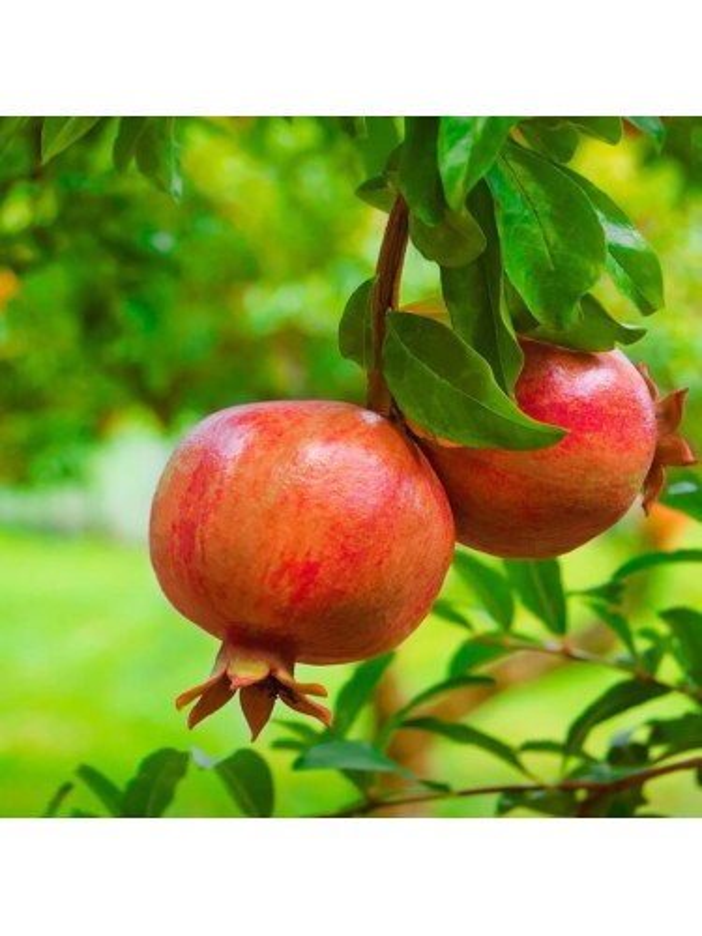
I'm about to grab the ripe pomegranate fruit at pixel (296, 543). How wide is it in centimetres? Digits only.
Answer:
8.5
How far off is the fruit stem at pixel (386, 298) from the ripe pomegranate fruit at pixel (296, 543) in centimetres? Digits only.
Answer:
9.2
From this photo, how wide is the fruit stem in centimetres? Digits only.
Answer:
0.7
